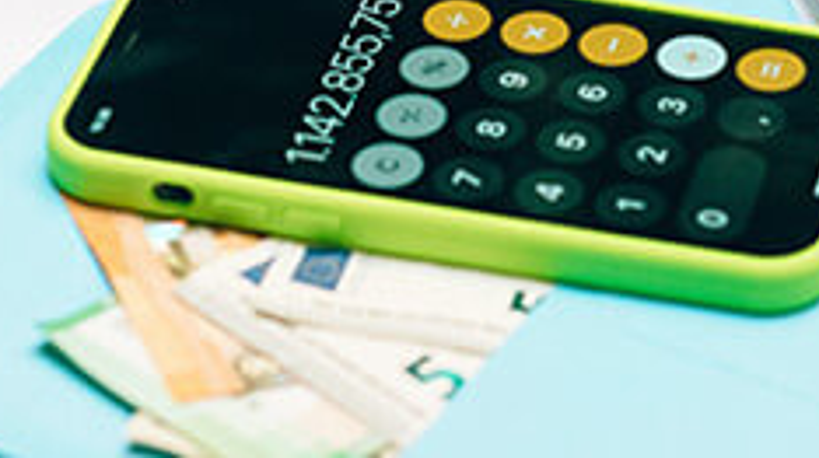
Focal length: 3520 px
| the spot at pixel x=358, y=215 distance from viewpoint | 0.605 m |
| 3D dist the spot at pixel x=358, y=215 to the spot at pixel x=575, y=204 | 0.037 m |
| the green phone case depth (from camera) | 0.603 m |
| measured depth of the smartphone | 0.622 m |
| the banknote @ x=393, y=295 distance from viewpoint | 0.602 m |
